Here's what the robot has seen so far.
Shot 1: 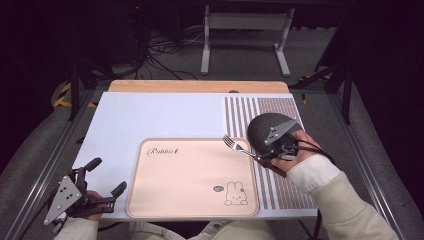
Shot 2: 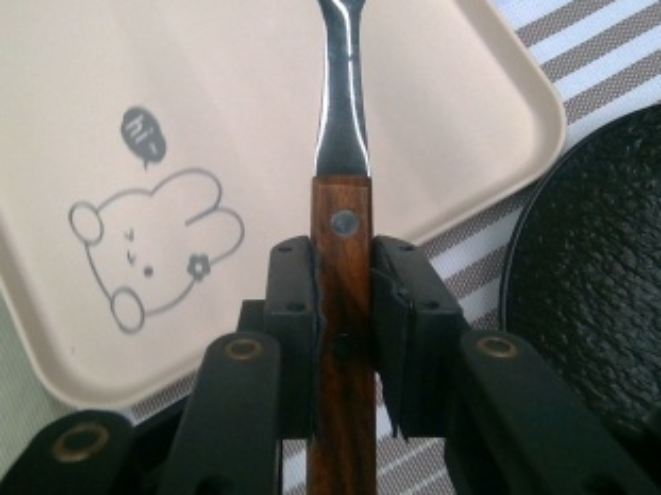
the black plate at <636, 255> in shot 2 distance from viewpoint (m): 0.214
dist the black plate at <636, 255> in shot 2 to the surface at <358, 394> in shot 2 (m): 0.184
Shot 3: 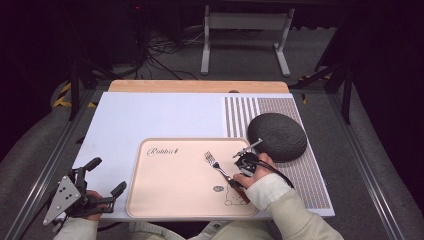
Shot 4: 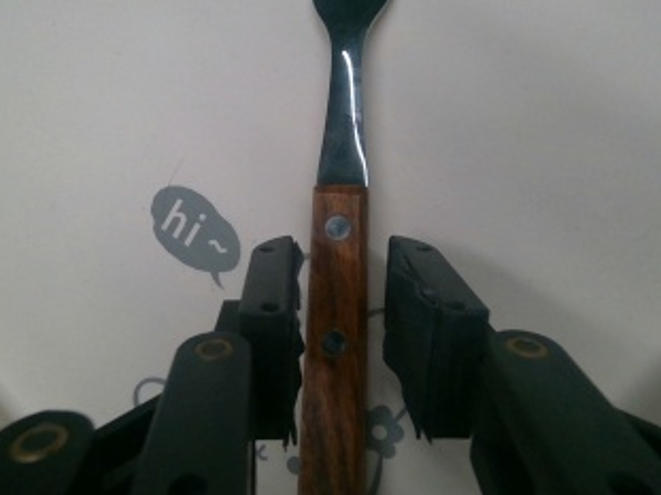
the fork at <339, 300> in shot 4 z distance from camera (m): 0.089
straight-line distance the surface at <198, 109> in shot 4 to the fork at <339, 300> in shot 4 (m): 0.078
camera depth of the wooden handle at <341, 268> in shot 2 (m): 0.088
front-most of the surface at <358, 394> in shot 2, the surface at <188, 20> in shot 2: surface at <358, 394> in shot 2
